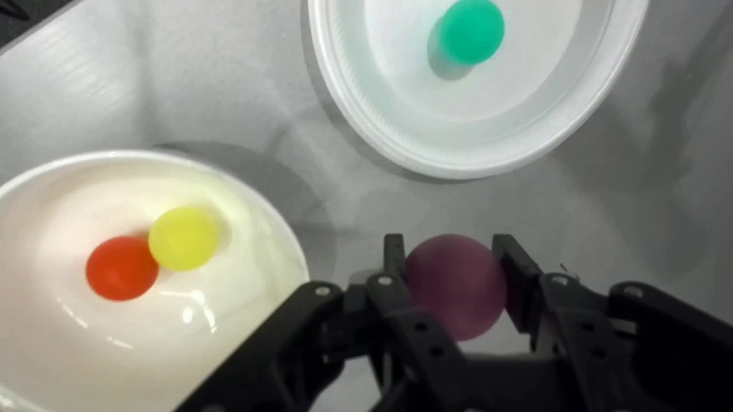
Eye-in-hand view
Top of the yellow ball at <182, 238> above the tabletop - 1.9 inches
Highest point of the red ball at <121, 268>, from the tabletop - 2.1 inches
